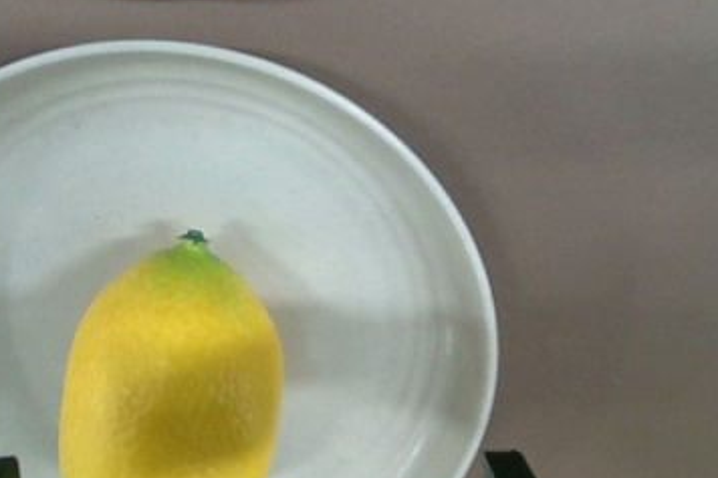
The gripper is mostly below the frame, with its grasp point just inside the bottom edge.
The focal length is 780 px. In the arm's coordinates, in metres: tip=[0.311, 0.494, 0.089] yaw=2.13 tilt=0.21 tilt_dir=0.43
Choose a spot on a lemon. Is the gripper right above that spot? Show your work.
Lemon: pixel (172, 388)
Where the gripper would land: (266, 358)
Offset right in the image ~ -0.021 m
Offset up in the image ~ 0.002 m
Image right, in the arm's axes = (cos(yaw), sin(yaw)) = (cos(2.13), sin(2.13)) = (-0.531, 0.848)
Image up, in the arm's axes = (-sin(yaw), cos(yaw)) = (-0.848, -0.531)
Move = offset right * image right + offset up * image up = -0.021 * (-0.531, 0.848) + 0.002 * (-0.848, -0.531) = (0.009, -0.019) m
New position = tip + move = (0.311, 0.494) + (0.009, -0.019) = (0.320, 0.475) m
Distance to move = sqrt(0.009**2 + (-0.019)**2) = 0.021 m
Lined up (within 0.02 m)? 0.021 >= 0.02, so no
